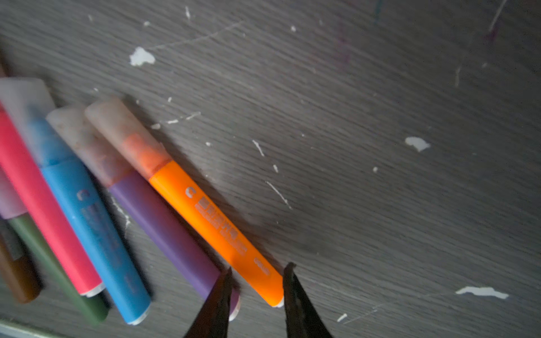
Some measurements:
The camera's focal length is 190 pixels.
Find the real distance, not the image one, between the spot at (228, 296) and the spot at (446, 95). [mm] 133 mm
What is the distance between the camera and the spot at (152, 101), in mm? 90 mm
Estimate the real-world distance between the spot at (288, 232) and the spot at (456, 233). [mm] 97 mm
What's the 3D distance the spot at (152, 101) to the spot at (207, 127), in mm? 28 mm
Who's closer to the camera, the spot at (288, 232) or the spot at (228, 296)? the spot at (228, 296)
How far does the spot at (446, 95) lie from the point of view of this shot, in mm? 87 mm
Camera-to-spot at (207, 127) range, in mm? 94 mm
